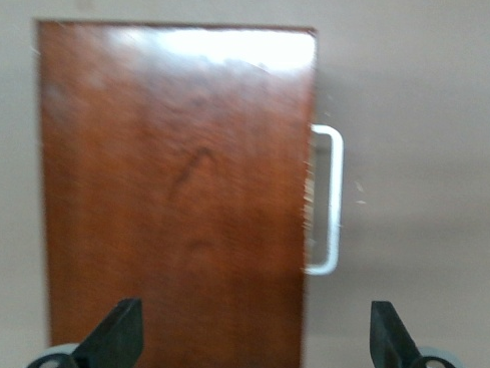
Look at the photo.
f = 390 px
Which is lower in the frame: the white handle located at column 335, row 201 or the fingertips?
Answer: The fingertips
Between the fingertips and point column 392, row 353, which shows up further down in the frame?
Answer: Point column 392, row 353
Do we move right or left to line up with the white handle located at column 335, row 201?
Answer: Right
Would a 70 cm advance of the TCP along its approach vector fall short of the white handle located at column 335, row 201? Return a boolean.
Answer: False
